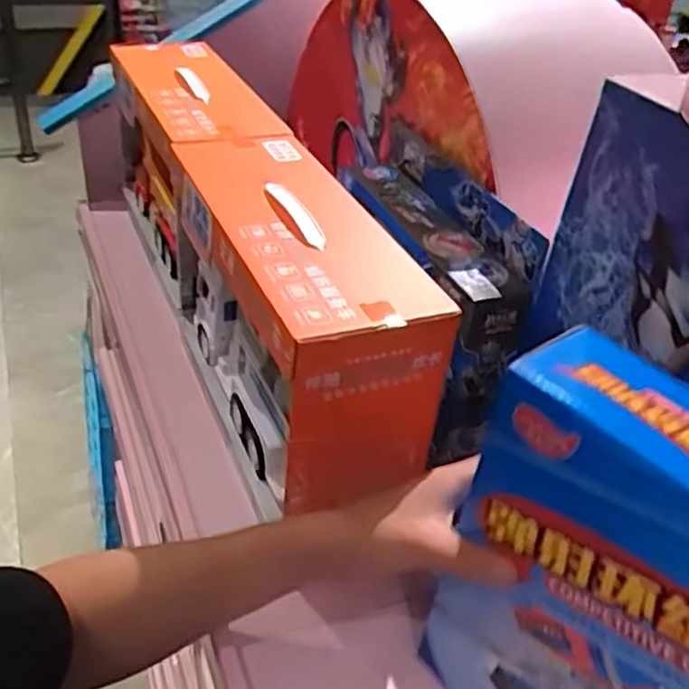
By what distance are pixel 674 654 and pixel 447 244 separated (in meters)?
0.384

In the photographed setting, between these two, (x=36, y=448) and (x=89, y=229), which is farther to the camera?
(x=36, y=448)

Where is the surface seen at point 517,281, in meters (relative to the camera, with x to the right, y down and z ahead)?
(0.144, -0.052, 0.599)

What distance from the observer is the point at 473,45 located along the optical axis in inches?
32.48

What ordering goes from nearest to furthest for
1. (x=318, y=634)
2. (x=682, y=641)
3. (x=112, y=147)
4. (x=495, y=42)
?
(x=682, y=641)
(x=318, y=634)
(x=495, y=42)
(x=112, y=147)

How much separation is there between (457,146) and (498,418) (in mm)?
355

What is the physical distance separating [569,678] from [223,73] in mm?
750

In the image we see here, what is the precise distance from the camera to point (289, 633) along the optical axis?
532mm

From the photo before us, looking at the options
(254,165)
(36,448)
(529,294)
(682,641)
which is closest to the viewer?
(682,641)

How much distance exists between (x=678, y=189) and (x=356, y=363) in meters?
0.237

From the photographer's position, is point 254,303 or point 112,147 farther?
point 112,147

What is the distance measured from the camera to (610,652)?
14.69 inches

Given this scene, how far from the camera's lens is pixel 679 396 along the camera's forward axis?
14.31 inches

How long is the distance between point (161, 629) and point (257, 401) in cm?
20.9

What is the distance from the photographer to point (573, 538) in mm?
368

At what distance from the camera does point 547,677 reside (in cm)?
42.1

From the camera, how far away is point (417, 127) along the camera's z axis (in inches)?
29.10

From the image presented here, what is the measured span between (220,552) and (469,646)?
17.6 centimetres

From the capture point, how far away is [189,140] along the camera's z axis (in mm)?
704

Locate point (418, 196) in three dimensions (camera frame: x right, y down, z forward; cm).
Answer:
(7.2, -14.5, 70.6)

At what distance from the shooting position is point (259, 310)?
1.650 feet

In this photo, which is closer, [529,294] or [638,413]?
[638,413]

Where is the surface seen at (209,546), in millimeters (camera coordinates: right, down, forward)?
(-91, 136, 486)
